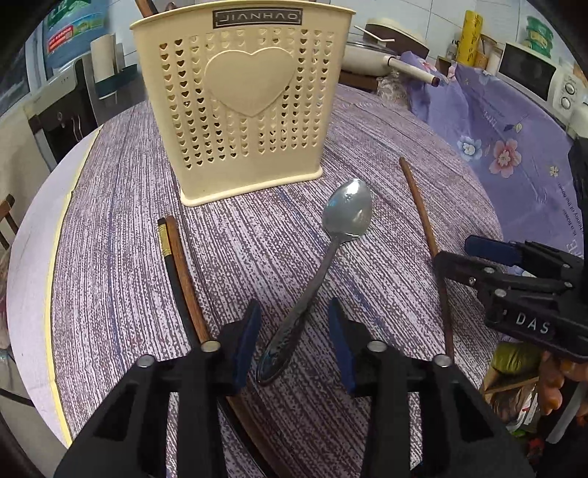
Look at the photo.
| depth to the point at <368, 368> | 0.06 meters |
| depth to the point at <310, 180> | 0.20 meters |
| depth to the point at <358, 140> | 0.26 meters |
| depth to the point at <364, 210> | 0.16 meters |
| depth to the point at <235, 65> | 0.10 meters |
